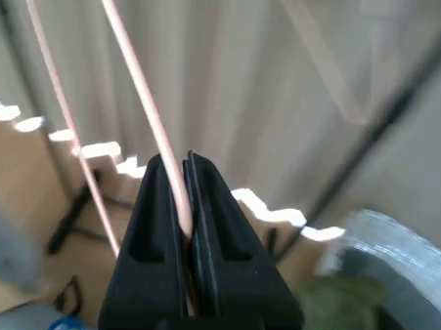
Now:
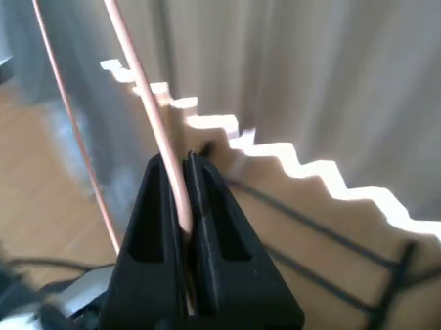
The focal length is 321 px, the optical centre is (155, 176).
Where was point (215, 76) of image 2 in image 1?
[90, 108]
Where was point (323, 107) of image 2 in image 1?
[185, 128]
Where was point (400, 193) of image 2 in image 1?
[258, 191]
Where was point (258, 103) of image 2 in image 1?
[133, 129]
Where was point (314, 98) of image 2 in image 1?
[177, 120]
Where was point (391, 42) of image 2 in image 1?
[222, 72]
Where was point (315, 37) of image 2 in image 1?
[166, 70]
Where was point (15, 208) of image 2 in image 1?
out of view
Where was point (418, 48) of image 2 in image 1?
[241, 76]
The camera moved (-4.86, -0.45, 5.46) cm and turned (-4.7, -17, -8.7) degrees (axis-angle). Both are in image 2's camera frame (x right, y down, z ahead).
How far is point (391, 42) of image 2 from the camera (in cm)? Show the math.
In image 1: (222, 72)
Lens distortion: too large to triangulate
Depth: about 69.3 cm
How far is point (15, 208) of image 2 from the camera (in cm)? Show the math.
In image 1: out of view, so can't triangulate
Depth: about 132.1 cm
